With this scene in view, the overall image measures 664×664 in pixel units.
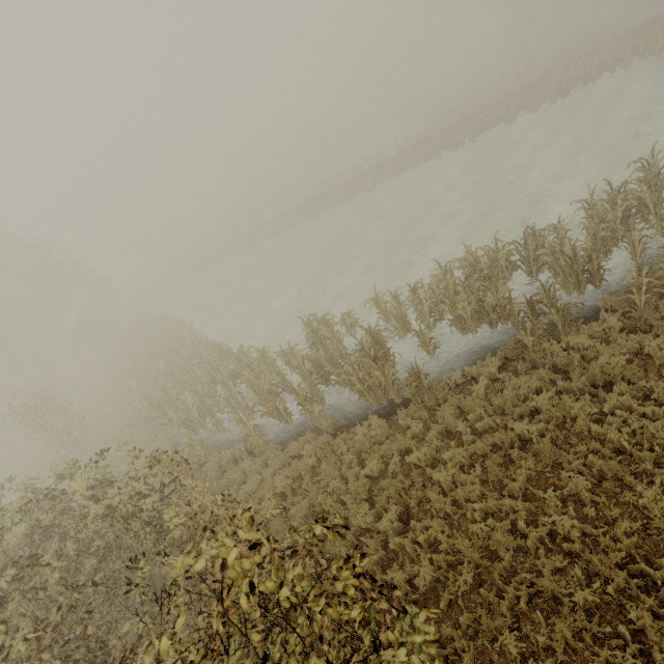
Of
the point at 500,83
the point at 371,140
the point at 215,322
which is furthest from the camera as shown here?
the point at 371,140

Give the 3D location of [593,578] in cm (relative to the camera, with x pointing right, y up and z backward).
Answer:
(396, -373, -502)

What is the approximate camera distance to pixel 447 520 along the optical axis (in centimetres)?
654

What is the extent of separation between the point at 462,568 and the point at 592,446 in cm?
336

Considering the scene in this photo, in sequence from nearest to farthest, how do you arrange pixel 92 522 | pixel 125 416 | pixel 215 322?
pixel 92 522, pixel 125 416, pixel 215 322

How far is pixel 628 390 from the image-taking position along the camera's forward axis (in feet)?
21.8

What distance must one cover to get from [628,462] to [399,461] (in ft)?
14.3

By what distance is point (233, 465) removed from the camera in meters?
11.0

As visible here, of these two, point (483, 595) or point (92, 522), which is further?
point (92, 522)

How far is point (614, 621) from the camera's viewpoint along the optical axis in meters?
4.65

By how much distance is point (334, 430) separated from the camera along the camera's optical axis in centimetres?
1019

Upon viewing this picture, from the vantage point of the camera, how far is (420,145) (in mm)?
32188

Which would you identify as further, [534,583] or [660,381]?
[660,381]

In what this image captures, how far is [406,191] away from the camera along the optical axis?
90.7ft

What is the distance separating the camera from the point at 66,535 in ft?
23.0

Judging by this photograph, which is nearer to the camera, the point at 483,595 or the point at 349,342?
the point at 483,595

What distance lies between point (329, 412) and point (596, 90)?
28275 mm

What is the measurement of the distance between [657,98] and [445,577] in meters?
24.8

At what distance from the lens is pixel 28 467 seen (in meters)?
19.9
